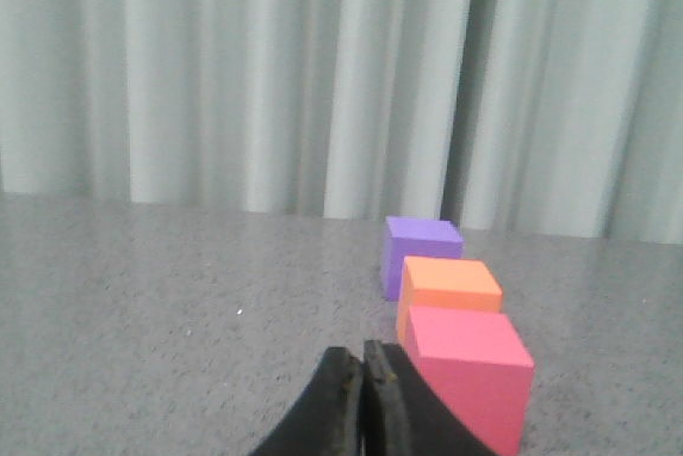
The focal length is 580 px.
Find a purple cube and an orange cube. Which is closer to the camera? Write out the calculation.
Purple cube: at (420, 236), depth ≈ 49.5 cm
Orange cube: at (444, 283), depth ≈ 39.7 cm
Depths: 39.7 < 49.5
Closer to the camera: orange cube
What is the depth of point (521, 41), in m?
0.680
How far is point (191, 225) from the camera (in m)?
0.650
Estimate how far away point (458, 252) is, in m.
0.498
